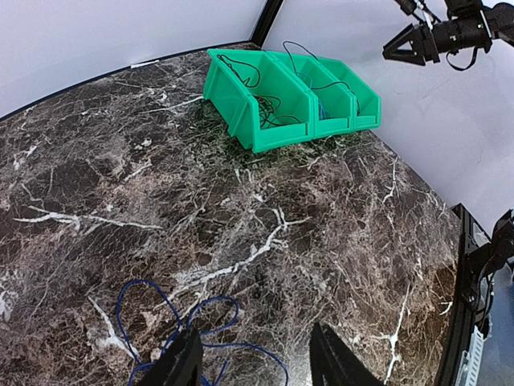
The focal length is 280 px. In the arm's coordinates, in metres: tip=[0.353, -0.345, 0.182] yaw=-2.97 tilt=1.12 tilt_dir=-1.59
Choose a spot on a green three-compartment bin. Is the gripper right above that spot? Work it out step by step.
Green three-compartment bin: at (275, 104)
Where the gripper would land: (190, 361)
Gap right in the picture ≈ 0.093 m
Gap up in the picture ≈ 0.386 m
Picture right, in the arm's axes = (cos(yaw), sin(yaw)) = (cos(-2.97), sin(-2.97)) = (-0.985, -0.171)
Picture up, in the arm's axes = (-sin(yaw), cos(yaw)) = (0.171, -0.985)
Move = gap right * picture right + gap up * picture up = 0.093 * (-0.985, -0.171) + 0.386 * (0.171, -0.985) = (-0.026, -0.396) m
Target = tip + move = (0.353, -0.345) + (-0.026, -0.396) = (0.327, -0.741) m
Distance to move = sqrt((-0.026)^2 + (-0.396)^2) = 0.397 m
Lined up (within 0.02 m)? 0.397 >= 0.02, so no
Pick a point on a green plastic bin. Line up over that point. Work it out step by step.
Green plastic bin: at (287, 126)
Where the gripper would land: (190, 361)
Gap right in the picture ≈ 0.097 m
Gap up in the picture ≈ 0.303 m
Picture right, in the arm's axes = (cos(yaw), sin(yaw)) = (cos(-2.97), sin(-2.97)) = (-0.985, -0.171)
Picture up, in the arm's axes = (-sin(yaw), cos(yaw)) = (0.171, -0.985)
Move = gap right * picture right + gap up * picture up = 0.097 * (-0.985, -0.171) + 0.303 * (0.171, -0.985) = (-0.044, -0.315) m
Target = tip + move = (0.353, -0.345) + (-0.044, -0.315) = (0.309, -0.660) m
Distance to move = sqrt((-0.044)^2 + (-0.315)^2) = 0.318 m
Lined up to begin with (within 0.02 m)? 0.318 >= 0.02, so no
